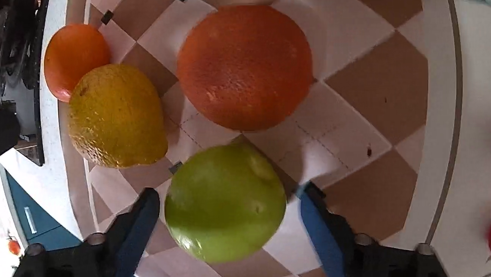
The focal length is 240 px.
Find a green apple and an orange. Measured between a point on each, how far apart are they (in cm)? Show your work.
Green apple: at (225, 201), depth ≈ 9.0 cm
Orange: at (246, 61), depth ≈ 7.4 cm
Offset in the image plane ≈ 5.1 cm
Depth offset = 9.0 − 7.4 = 1.6 cm
Total distance = √(offset in the image plane² + depth offset²) = √(5.1² + 1.6²) = 5.3 cm
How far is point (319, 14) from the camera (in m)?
0.105
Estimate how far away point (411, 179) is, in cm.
9.5
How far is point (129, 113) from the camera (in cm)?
11.1
